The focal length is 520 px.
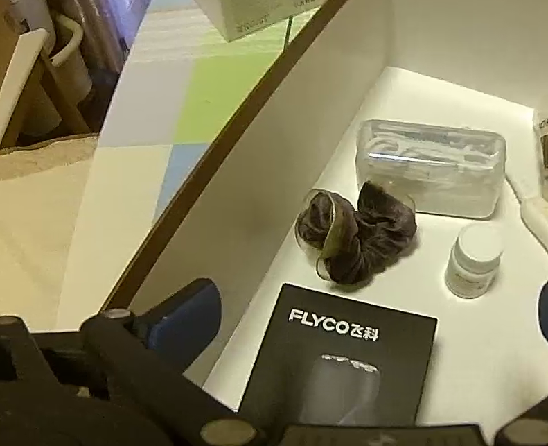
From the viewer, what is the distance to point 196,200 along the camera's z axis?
0.723 ft

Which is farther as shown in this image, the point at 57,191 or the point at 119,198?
the point at 57,191

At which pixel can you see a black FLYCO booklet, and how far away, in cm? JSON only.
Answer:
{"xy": [339, 361], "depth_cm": 23.5}

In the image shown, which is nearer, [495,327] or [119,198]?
[495,327]

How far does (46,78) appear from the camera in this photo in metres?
1.211

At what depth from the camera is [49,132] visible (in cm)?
133.3

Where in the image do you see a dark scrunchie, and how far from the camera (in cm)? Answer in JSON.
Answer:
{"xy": [354, 229], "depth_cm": 27.0}

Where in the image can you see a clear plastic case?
(429, 164)

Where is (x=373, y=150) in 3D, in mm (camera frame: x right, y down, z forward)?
(57, -42, 292)

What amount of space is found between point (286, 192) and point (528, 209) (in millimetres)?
153

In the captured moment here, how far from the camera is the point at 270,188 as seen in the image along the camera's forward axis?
0.912 ft

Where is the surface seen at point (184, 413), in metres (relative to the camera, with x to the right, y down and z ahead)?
(-0.014, 0.028, 0.071)

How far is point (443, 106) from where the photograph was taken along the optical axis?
362 mm

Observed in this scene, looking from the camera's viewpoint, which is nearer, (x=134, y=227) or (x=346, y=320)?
(x=346, y=320)

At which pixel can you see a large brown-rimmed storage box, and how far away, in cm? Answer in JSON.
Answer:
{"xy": [523, 21], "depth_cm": 29.2}

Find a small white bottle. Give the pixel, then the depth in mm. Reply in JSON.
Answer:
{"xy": [474, 258], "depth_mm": 250}

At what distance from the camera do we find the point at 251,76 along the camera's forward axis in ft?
1.339

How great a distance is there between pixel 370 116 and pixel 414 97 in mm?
39

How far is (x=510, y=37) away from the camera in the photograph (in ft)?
1.012

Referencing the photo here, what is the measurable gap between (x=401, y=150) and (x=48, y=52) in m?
1.310

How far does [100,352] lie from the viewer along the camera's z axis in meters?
0.088

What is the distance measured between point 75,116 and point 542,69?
1.285 metres
